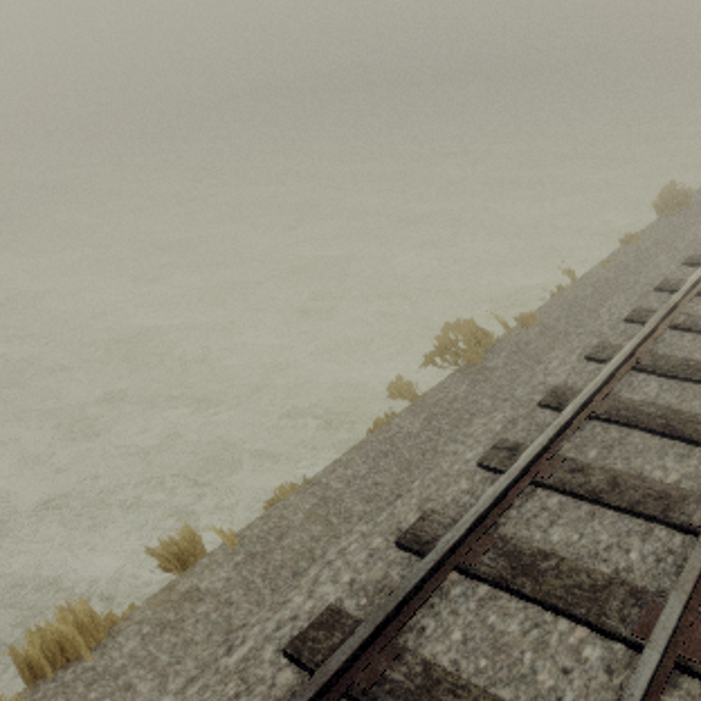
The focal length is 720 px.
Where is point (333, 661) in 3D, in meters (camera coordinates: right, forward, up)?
(-0.14, 4.97, -1.97)

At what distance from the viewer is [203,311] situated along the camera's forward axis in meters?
15.3

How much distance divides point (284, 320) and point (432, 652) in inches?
389

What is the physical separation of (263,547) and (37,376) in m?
7.60

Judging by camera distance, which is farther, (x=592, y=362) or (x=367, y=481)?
(x=592, y=362)

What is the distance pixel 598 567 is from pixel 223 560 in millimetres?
3058

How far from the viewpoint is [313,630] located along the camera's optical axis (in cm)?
546

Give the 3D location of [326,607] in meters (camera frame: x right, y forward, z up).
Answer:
(-0.21, 5.66, -1.87)

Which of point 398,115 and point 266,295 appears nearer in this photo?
point 266,295

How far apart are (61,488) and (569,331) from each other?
23.6 feet

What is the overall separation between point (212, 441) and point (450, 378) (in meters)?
3.38

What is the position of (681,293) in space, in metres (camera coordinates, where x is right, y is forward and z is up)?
(4.56, 10.59, 0.88)

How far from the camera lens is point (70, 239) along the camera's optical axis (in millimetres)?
22091

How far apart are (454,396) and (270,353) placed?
4.86 metres

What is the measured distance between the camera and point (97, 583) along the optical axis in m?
7.49

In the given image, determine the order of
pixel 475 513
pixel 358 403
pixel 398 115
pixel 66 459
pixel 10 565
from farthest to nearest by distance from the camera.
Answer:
pixel 398 115 → pixel 358 403 → pixel 66 459 → pixel 10 565 → pixel 475 513

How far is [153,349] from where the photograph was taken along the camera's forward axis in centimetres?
1341

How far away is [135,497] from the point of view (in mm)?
8903

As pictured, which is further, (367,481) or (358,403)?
(358,403)

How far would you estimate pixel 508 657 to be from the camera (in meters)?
5.28

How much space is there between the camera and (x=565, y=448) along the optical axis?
7575 mm

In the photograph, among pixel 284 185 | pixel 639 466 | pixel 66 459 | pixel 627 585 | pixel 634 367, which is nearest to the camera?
pixel 627 585

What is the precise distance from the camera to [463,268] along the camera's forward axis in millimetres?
17334
